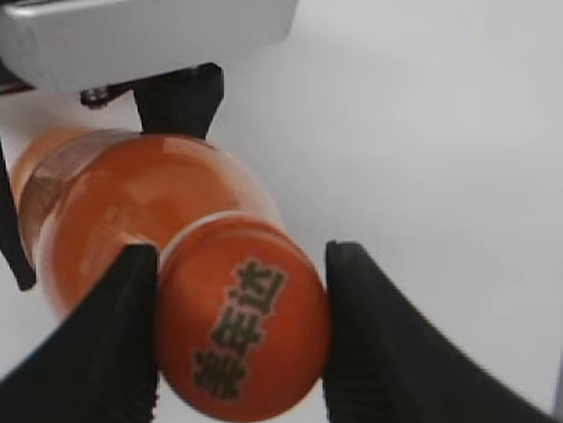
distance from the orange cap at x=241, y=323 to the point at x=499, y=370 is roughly 34.9 centimetres
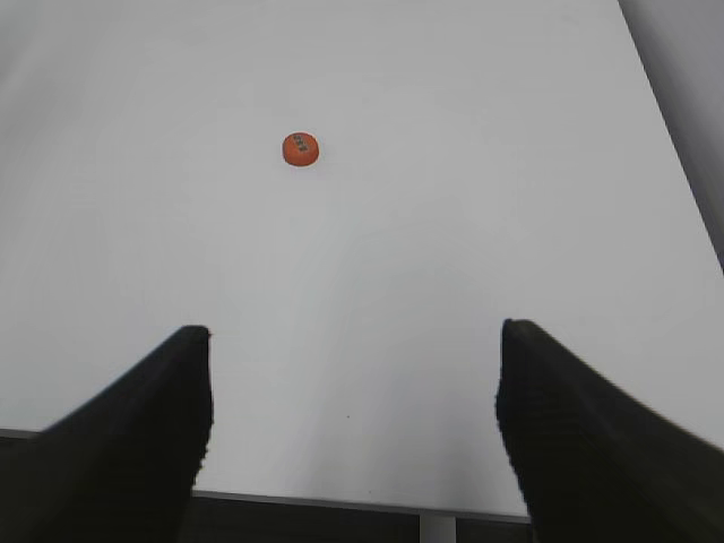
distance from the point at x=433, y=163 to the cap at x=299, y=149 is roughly 11.3 centimetres
